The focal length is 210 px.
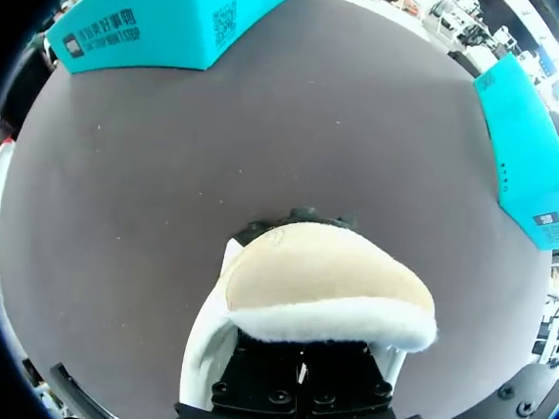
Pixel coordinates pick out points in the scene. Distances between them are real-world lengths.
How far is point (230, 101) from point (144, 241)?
0.439ft

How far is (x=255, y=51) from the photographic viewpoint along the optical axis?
0.566 ft

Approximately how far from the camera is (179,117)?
0.499ft

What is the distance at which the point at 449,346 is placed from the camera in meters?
0.130

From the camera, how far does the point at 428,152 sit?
167mm

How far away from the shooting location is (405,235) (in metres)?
0.149

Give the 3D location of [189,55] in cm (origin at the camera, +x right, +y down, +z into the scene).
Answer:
(-9.2, -14.7, 14.4)

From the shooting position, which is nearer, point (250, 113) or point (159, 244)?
point (159, 244)

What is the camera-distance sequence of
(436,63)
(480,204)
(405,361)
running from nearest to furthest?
(405,361)
(480,204)
(436,63)

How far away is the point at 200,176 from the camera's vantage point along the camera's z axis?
0.475 feet

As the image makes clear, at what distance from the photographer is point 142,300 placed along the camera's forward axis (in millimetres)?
125

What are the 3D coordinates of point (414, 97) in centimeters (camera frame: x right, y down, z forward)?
(15.8, -13.8, 18.1)

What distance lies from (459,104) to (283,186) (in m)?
0.314

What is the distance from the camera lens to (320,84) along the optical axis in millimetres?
169

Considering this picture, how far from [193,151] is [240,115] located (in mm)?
48

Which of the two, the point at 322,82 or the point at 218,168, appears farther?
the point at 322,82

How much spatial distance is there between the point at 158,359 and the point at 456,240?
0.304 meters

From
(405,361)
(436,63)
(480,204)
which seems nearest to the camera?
(405,361)

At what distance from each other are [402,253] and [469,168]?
162 millimetres

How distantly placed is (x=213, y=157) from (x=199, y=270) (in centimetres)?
8.3

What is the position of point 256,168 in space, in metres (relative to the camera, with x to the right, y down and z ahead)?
(-0.017, -0.030, 0.149)

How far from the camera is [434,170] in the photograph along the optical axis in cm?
16.4

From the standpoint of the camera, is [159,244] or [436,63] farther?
[436,63]
